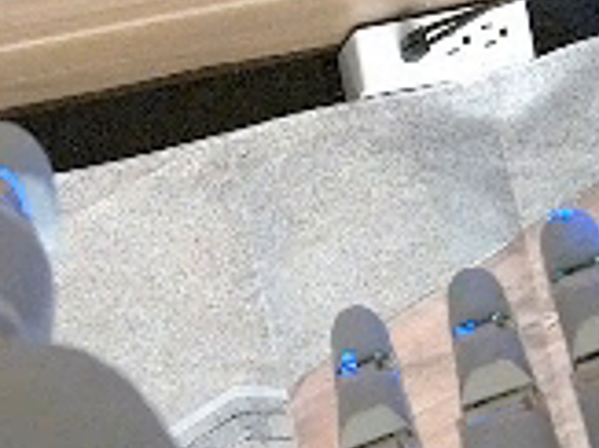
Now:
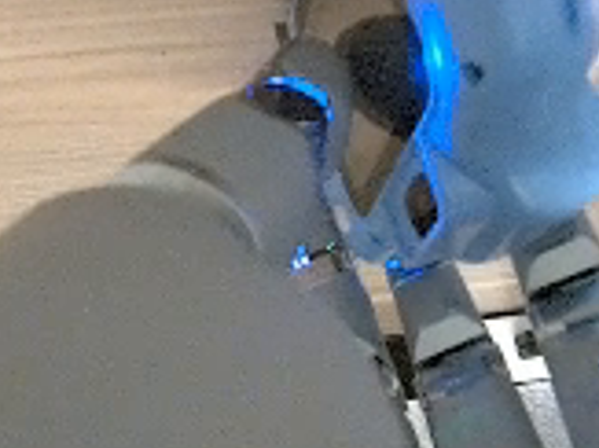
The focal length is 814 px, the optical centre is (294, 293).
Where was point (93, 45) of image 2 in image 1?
out of view
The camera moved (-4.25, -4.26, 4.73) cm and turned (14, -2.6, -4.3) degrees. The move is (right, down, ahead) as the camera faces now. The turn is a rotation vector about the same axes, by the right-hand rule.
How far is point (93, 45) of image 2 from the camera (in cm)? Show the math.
Match in image 1: out of view, so can't triangulate
Depth ≈ 17.9 cm
